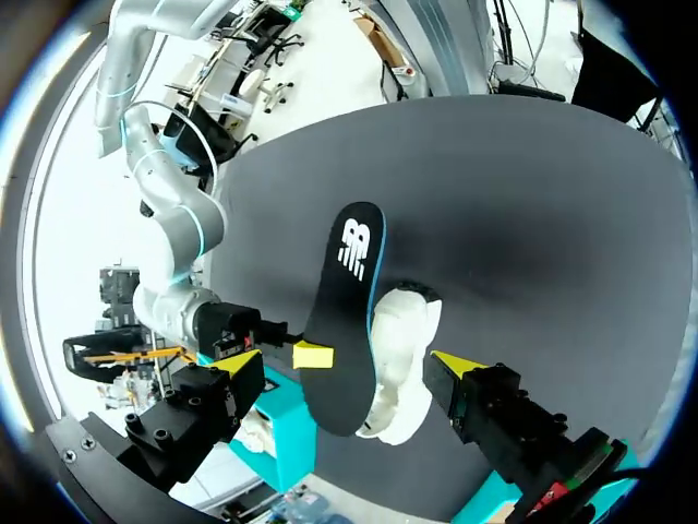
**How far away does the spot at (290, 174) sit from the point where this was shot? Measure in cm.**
54.9 cm

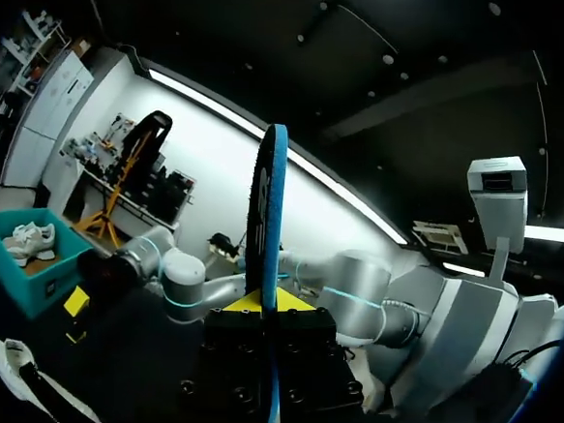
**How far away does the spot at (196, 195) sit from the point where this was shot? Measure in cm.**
282.6 cm

